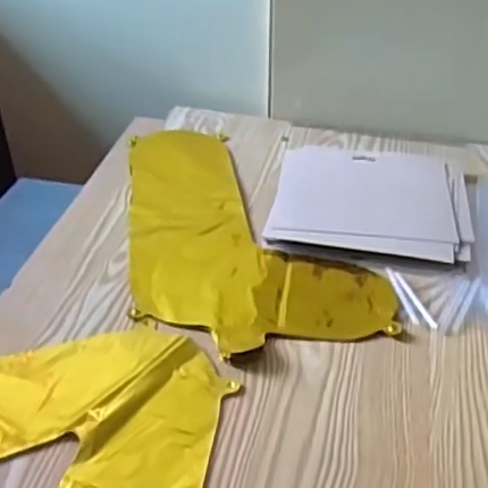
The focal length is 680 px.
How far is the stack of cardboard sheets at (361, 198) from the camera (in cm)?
74.6
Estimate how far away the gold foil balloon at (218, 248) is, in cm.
73.4
